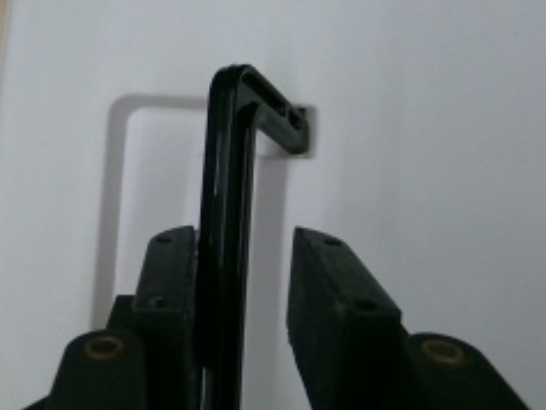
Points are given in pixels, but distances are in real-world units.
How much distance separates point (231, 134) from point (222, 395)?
4.9cm

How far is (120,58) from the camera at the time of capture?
143mm

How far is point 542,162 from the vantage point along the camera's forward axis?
0.519 feet

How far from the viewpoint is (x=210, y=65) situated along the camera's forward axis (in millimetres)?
147

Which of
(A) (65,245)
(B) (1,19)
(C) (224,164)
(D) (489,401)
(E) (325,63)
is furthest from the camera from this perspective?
(B) (1,19)

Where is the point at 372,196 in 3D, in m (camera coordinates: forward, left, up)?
(0.149, -0.027, 0.002)

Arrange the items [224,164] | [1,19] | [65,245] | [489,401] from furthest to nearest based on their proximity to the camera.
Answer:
[1,19] → [65,245] → [224,164] → [489,401]

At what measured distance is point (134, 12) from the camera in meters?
0.14

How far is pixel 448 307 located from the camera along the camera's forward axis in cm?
14.8

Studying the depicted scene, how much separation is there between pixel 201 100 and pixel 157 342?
0.296ft

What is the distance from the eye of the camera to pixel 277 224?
14.4 centimetres

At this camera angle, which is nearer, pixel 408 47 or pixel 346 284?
pixel 346 284

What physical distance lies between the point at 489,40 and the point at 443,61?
15 mm

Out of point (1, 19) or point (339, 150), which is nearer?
point (339, 150)

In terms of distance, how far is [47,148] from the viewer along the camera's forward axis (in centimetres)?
13.5

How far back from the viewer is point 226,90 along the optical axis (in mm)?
96

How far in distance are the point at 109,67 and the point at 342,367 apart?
109 millimetres

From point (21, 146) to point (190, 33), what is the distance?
0.193ft

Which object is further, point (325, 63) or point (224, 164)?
point (325, 63)

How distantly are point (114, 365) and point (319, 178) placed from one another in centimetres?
9.6

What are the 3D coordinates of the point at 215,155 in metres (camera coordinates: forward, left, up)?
(0.096, 0.011, 0.009)

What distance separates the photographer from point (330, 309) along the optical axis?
7.9cm

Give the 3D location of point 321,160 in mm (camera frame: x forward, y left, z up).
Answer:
(149, -13, 13)
